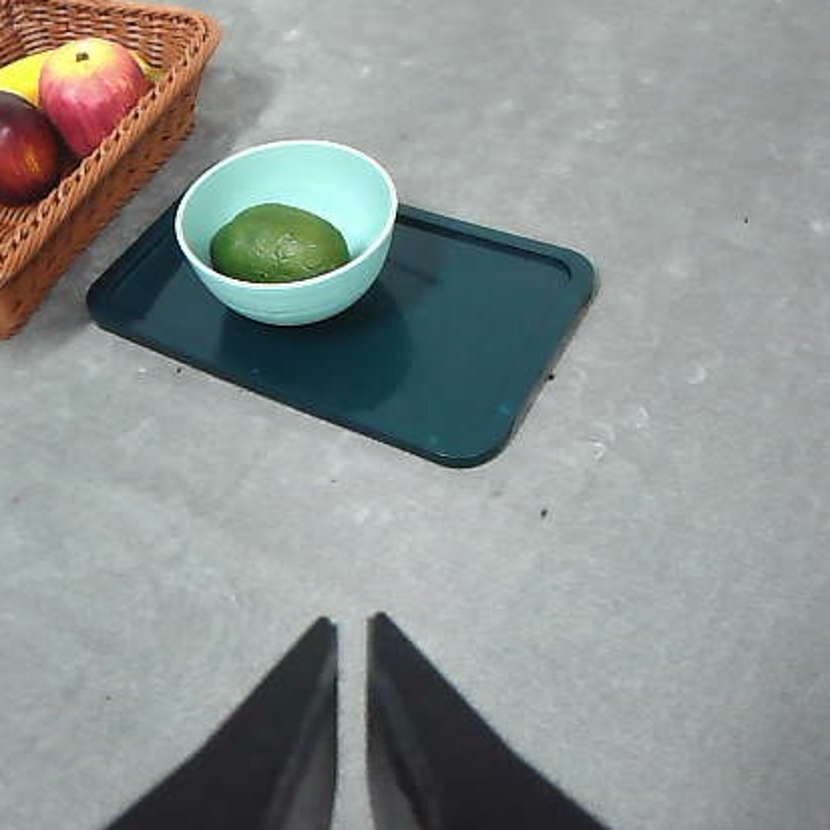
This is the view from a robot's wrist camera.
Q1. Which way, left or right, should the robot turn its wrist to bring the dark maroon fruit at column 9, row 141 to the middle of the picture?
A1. left

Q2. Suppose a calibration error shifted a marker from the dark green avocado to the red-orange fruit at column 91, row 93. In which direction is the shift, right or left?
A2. left

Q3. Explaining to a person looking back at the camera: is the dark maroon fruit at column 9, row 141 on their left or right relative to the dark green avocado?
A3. right

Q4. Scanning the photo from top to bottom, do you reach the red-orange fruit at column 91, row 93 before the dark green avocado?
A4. yes

